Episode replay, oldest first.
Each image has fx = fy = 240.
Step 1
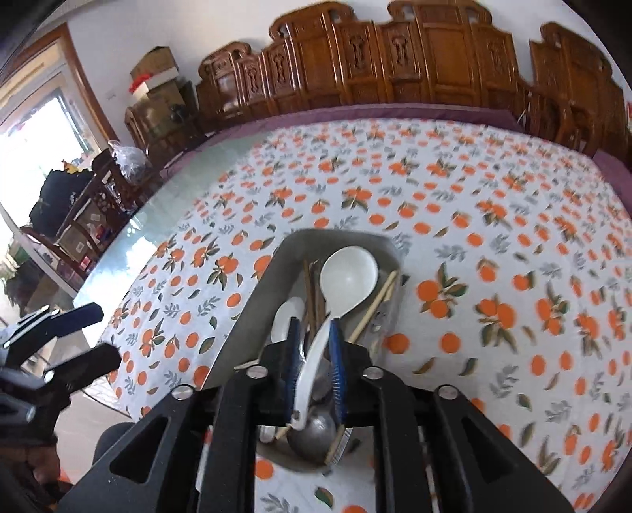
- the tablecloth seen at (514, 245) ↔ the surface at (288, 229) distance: 31.4 centimeters.
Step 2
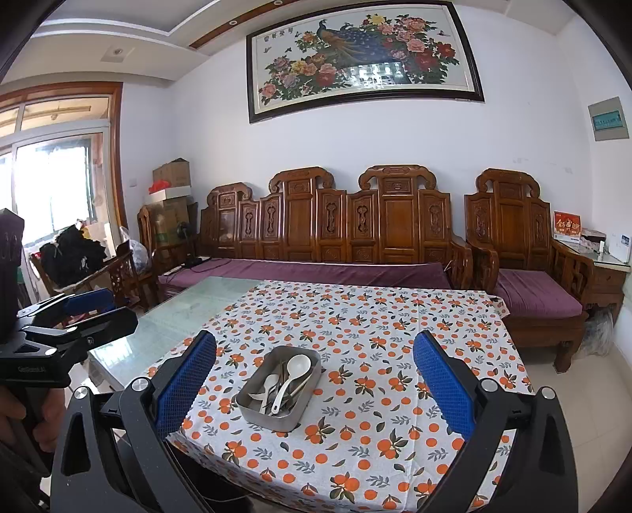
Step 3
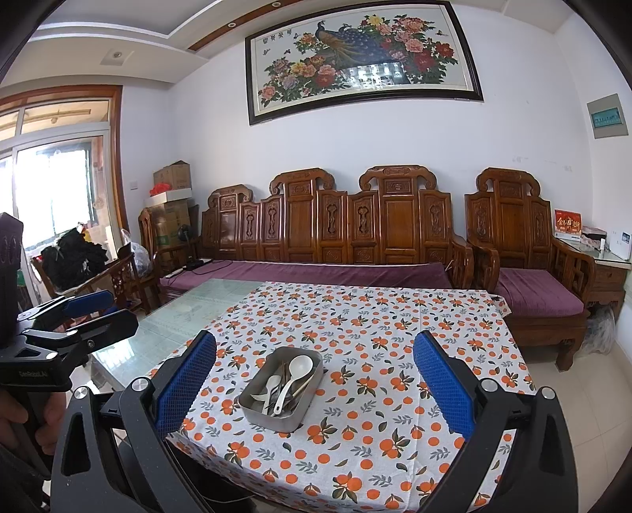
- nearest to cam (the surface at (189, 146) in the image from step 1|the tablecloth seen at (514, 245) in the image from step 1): The tablecloth seen at (514, 245) in the image from step 1.
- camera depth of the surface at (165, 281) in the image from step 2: 162.6 centimeters.
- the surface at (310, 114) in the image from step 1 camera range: 111.6 centimeters.
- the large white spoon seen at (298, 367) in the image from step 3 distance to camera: 53.6 centimeters.
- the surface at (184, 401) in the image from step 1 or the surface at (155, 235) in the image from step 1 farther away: The surface at (155, 235) in the image from step 1.
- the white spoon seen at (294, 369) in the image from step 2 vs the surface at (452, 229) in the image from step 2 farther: The surface at (452, 229) in the image from step 2.
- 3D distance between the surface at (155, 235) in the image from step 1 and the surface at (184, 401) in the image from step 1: 56.5 centimeters.
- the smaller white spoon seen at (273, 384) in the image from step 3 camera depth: 50.5 centimeters.
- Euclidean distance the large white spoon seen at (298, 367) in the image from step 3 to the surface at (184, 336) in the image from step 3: 46.9 centimeters.
